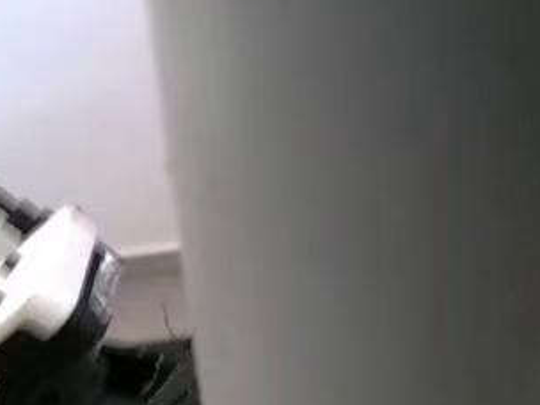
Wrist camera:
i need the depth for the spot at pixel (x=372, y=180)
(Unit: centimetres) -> 4.3
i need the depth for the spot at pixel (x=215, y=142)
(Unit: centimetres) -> 4.9
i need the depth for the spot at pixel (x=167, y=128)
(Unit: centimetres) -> 5.4
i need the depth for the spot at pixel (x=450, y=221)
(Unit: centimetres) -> 4.2
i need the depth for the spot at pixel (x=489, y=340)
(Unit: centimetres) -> 4.5
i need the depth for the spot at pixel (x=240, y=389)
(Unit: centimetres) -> 5.6
